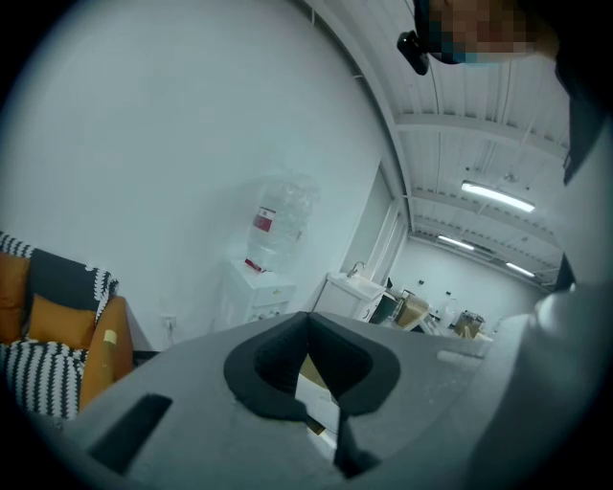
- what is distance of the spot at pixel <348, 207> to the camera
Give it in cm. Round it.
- Approximately 145 cm
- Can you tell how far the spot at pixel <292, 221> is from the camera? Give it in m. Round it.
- Approximately 0.67 m
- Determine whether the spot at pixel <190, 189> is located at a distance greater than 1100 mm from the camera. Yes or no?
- No
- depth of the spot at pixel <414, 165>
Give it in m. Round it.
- Approximately 2.18 m
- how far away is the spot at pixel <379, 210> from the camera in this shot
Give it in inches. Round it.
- Approximately 105 in
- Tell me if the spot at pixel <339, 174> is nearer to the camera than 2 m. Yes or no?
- Yes
